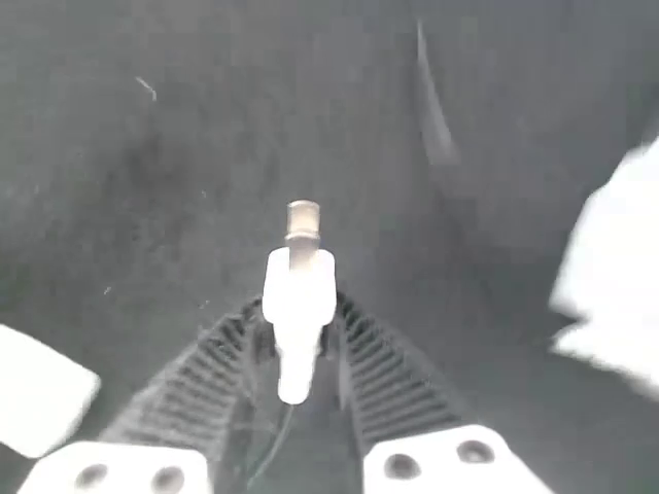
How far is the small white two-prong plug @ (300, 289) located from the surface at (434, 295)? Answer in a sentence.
The distance separating the small white two-prong plug @ (300, 289) and the surface at (434, 295) is roughly 86 mm.
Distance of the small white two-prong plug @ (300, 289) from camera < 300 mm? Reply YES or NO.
YES
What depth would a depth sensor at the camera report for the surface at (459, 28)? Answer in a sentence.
The distance between the lens and the surface at (459, 28) is 177 mm.
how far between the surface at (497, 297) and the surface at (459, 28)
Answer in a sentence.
distance from the surface at (497, 297) to the surface at (459, 28) is roughly 104 mm
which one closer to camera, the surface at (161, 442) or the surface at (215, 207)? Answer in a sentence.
Between the surface at (161, 442) and the surface at (215, 207), the one more in the foreground is the surface at (161, 442).
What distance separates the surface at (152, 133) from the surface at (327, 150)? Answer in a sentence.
The real-world distance between the surface at (152, 133) and the surface at (327, 150) is approximately 67 mm.
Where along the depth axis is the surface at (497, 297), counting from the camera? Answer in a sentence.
The camera sees the surface at (497, 297) at a depth of 182 mm.
